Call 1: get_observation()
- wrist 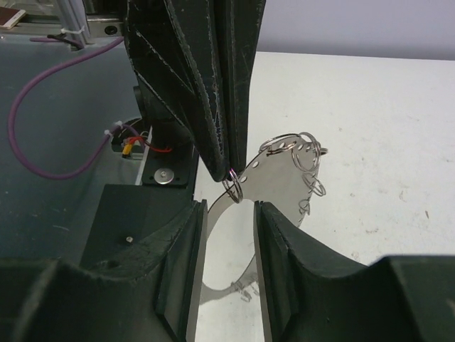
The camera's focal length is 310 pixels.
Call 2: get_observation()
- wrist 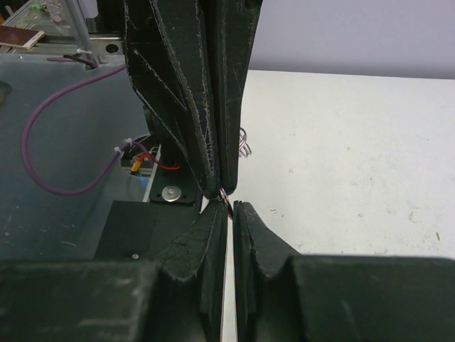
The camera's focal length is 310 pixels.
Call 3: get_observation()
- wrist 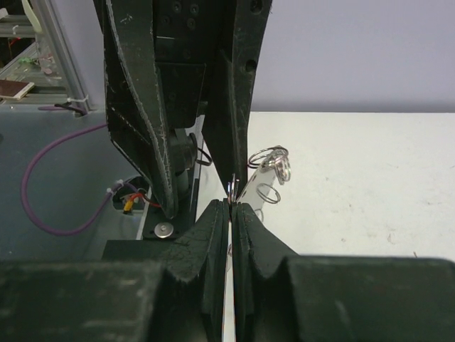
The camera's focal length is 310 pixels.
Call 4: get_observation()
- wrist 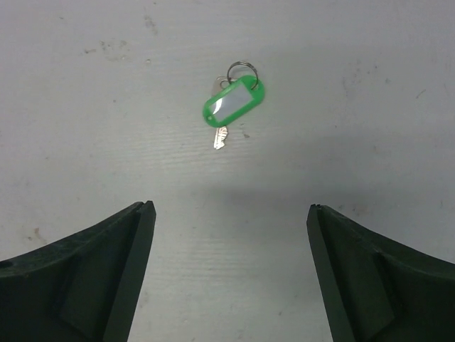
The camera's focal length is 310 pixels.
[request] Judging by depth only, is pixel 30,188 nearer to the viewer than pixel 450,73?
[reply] nope
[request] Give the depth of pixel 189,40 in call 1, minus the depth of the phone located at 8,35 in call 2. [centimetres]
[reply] -67.3 cm
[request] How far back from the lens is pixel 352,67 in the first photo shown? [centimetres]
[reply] approx. 64.6 cm
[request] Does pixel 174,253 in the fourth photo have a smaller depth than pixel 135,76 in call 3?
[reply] nope
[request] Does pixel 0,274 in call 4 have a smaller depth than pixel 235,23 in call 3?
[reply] yep
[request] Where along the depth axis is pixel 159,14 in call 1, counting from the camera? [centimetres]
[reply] approx. 13.6 cm
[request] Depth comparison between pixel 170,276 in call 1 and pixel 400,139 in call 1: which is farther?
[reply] pixel 400,139 in call 1
